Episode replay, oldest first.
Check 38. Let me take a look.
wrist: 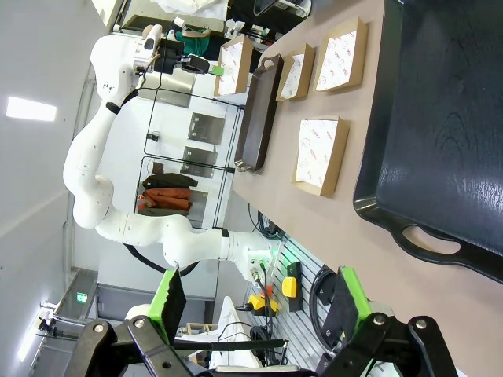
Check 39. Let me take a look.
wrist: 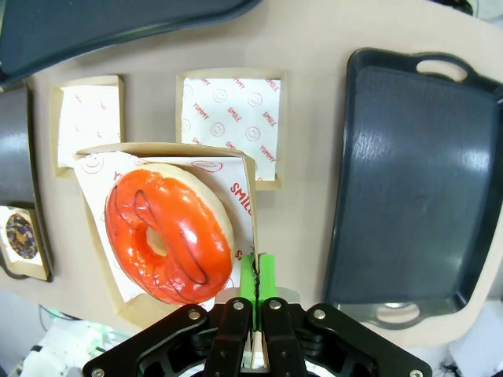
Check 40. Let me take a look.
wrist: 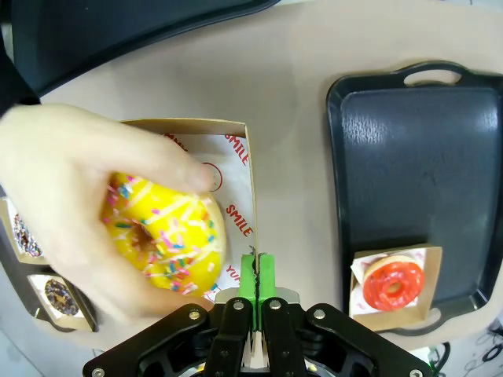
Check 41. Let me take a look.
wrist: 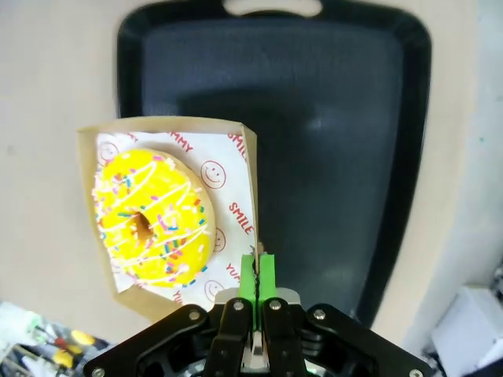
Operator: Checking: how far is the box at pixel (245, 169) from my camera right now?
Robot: About 152 millimeters
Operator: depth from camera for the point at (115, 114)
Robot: About 271 millimeters
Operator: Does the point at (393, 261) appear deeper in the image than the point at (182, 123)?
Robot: Yes
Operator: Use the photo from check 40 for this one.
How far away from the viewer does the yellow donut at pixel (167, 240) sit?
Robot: About 163 millimeters
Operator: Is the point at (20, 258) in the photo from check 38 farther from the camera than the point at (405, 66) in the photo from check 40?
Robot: Yes
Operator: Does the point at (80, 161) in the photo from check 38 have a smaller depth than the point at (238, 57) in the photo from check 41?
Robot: No
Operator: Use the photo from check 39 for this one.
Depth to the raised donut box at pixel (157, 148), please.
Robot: About 153 millimeters
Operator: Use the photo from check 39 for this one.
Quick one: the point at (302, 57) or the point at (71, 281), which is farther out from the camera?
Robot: The point at (71, 281)
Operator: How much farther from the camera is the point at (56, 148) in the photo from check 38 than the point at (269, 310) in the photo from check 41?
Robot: 2816 millimeters
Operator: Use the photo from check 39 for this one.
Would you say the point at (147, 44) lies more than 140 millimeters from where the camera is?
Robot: Yes
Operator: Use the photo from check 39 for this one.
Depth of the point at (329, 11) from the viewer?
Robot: About 303 millimeters
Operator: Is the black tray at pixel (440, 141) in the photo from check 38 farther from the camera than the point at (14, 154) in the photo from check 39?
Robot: No
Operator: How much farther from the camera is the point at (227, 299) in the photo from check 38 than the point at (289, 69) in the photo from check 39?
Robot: 958 millimeters
